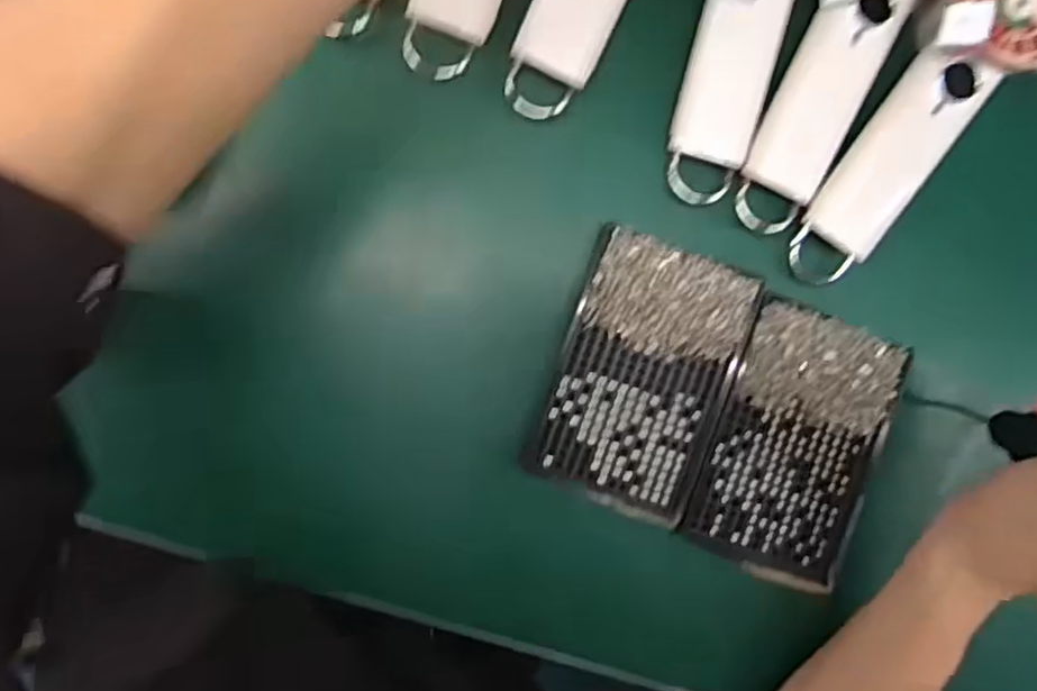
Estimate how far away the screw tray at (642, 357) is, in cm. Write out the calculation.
Endpoints: (694, 253), (599, 502)
Physical size ≈ 13.6 cm
Size in the image = √((694 − 599)² + (502 − 253)²) = 267 px
Focal length ≈ 750 px
Depth = focal length × physical size / size in the image = 750 × 13.6 / 267 = 38.2 cm
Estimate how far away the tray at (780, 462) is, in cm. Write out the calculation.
Endpoints: (841, 320), (750, 572)
Physical size ≈ 13.9 cm
Size in the image = √((841 − 750)² + (572 − 320)²) = 268 px
Depth = focal length × physical size / size in the image = 750 × 13.9 / 268 = 38.9 cm
